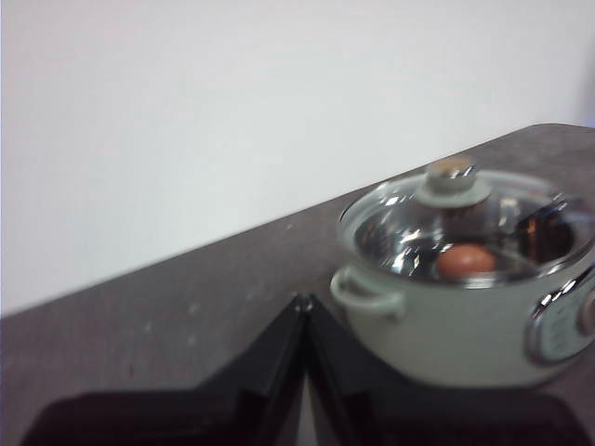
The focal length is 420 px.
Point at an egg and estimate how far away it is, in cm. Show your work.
Position in the image: (465, 261)
Opposite edges: (436, 266), (492, 255)
Size in the image = sqrt((492 - 436)^2 + (266 - 255)^2) = 57 px
Real size ≈ 5.9 cm
Depth = focal length * real size / size in the image = 420 * 5.9 / 57 = 43.5 cm
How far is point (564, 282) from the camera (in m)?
0.326
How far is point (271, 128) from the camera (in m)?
0.783
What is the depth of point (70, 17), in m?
0.584
